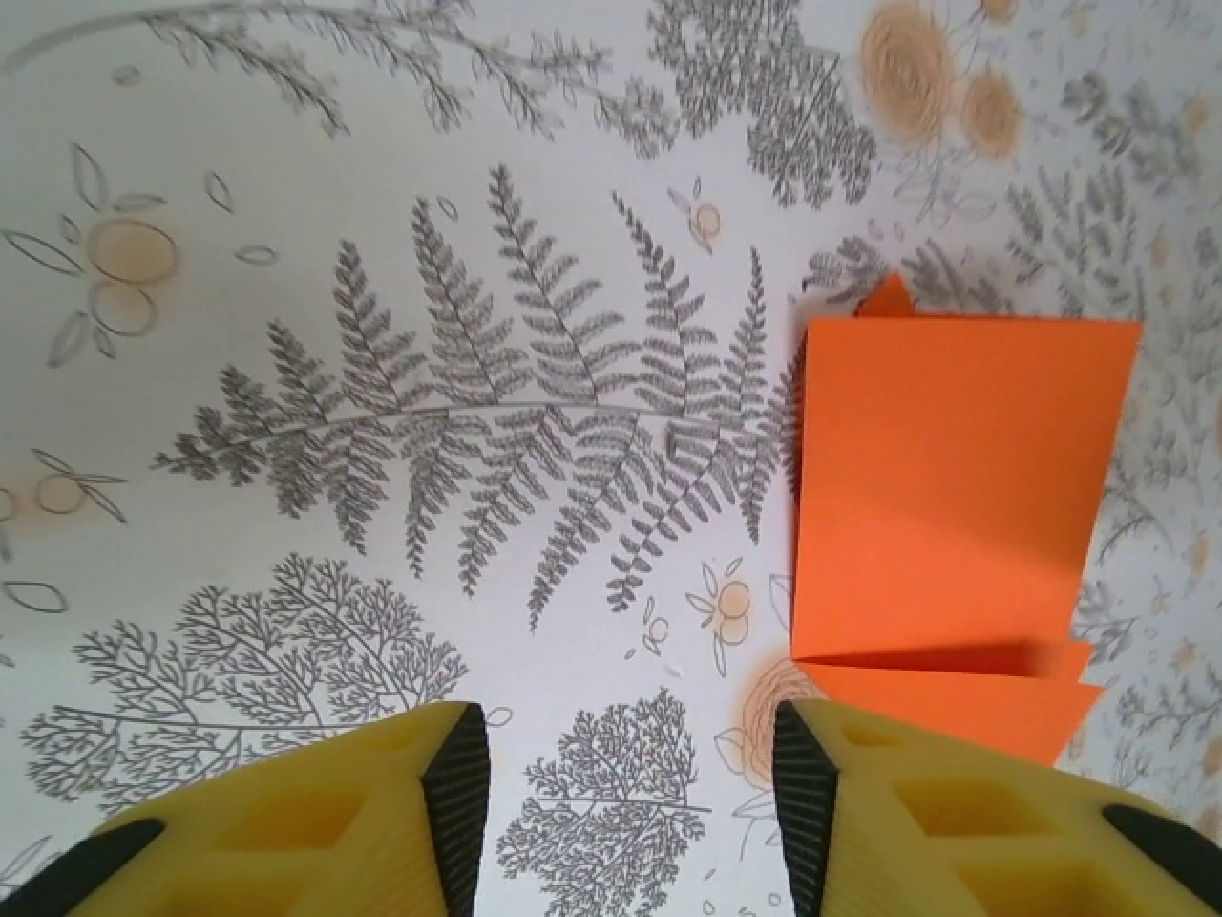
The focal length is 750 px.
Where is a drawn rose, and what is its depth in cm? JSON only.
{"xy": [990, 115], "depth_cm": 24.3}
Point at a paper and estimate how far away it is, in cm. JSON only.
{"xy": [957, 440], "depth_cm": 20.5}
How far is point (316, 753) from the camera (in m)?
0.076
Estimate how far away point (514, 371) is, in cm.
16.6
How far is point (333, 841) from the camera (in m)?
0.073
